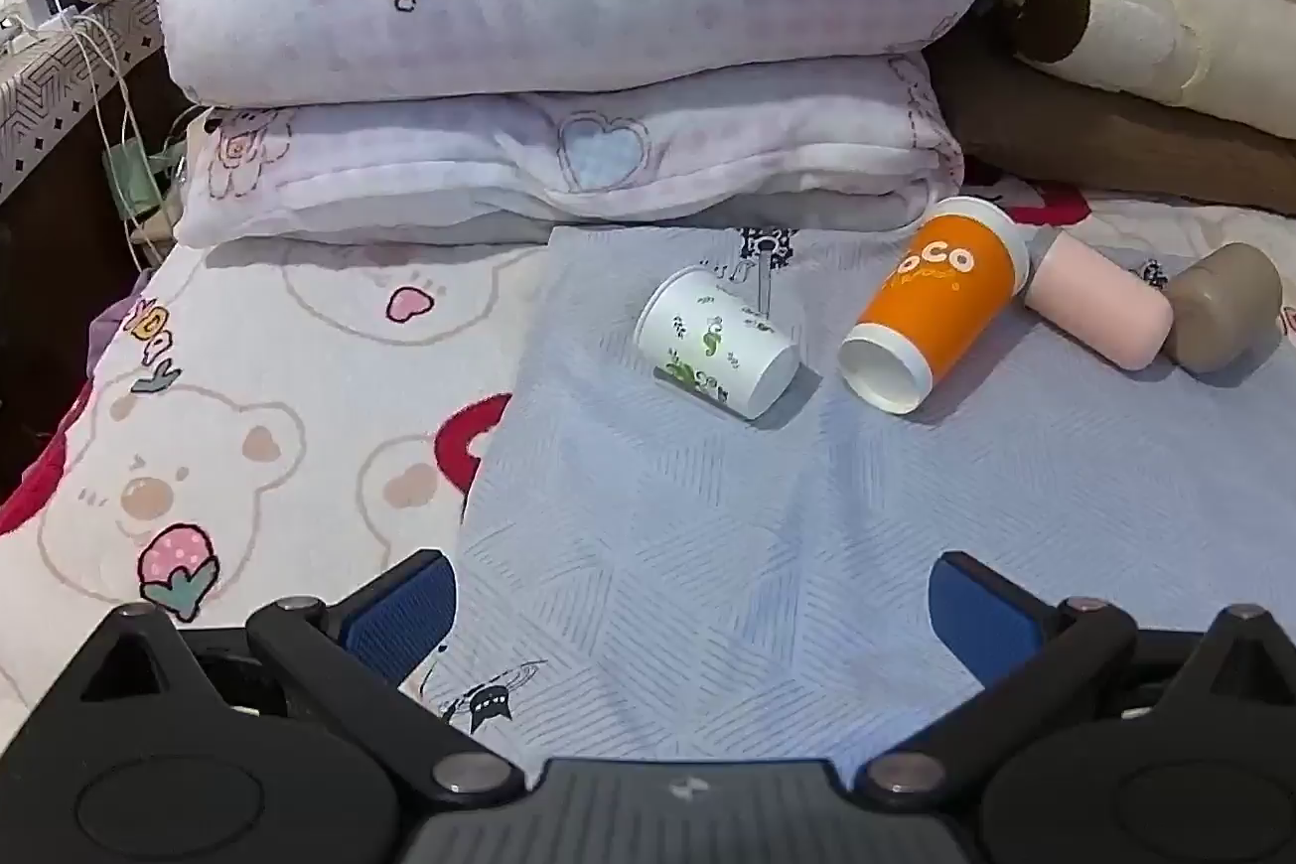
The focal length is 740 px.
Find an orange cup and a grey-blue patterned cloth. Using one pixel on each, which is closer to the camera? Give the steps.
Orange cup: pixel (959, 271), depth ≈ 42.2 cm
Grey-blue patterned cloth: pixel (683, 580), depth ≈ 37.2 cm
Depths: 37.2 < 42.2
Closer to the camera: grey-blue patterned cloth
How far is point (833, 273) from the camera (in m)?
0.525
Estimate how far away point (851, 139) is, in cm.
49.8
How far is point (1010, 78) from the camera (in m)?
0.587
